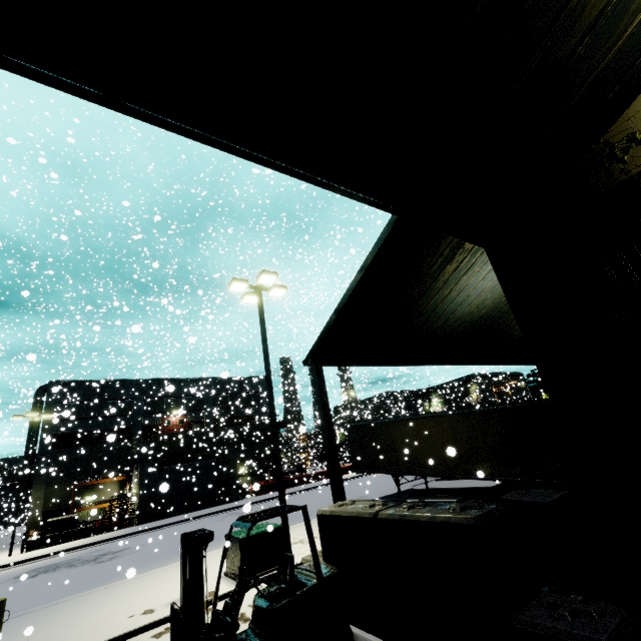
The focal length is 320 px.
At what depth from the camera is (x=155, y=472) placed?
29.4 metres

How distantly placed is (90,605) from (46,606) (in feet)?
6.33

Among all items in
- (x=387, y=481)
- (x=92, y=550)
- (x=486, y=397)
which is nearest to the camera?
(x=92, y=550)

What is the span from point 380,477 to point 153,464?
2159 centimetres

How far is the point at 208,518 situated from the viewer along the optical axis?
25391 mm

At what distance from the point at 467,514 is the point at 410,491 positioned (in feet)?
52.9

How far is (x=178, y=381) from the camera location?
41.3 m

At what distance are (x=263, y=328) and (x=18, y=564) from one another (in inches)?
915

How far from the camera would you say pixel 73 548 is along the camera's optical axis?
70.3ft

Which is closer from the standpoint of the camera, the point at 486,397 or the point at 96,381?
the point at 96,381

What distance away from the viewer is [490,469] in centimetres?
1291

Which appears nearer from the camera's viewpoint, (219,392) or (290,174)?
(290,174)

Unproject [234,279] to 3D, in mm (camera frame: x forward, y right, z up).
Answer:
(12805, -3421, 1621)

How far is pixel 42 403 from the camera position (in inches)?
1468

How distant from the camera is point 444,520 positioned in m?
4.50

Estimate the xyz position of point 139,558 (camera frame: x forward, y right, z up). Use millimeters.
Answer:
(15539, -8765, -11533)

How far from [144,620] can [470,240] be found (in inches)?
418

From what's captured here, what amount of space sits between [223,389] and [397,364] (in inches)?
1464

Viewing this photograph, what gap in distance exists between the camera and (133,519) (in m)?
28.6

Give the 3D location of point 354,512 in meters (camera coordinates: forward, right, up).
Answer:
(6.07, 0.64, -3.63)

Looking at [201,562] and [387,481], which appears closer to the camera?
[201,562]

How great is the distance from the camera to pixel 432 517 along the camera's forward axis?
184 inches

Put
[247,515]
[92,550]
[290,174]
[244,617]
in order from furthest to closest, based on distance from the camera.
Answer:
[92,550] > [244,617] > [247,515] > [290,174]
